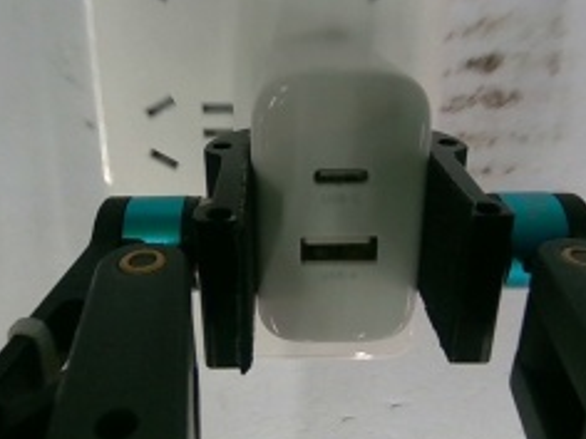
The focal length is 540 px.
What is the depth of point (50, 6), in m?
0.152
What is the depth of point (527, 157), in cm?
17.1
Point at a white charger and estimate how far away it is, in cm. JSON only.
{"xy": [341, 125], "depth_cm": 9.5}
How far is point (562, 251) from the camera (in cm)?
7.5
